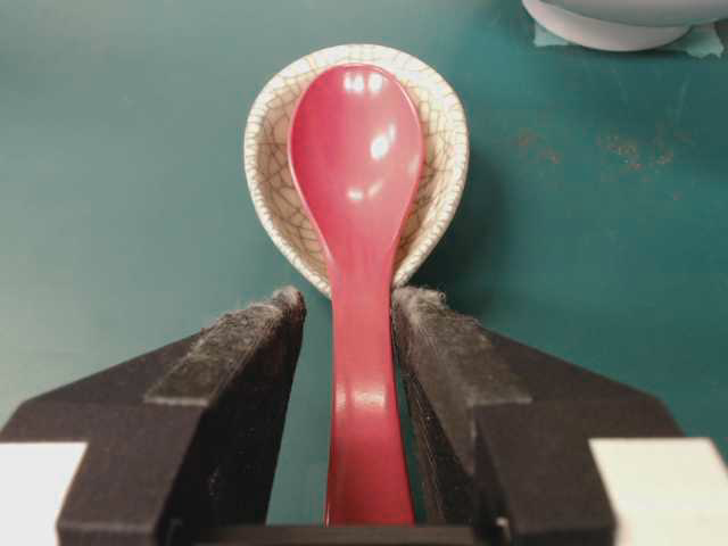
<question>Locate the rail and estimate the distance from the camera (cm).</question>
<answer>I don't see the rail anywhere in the frame.</answer>
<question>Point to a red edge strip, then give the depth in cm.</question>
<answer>I can't see the red edge strip here.</answer>
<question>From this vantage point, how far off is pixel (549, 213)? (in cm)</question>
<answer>22.3 centimetres</answer>
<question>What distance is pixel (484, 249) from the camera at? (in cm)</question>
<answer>21.6 centimetres</answer>
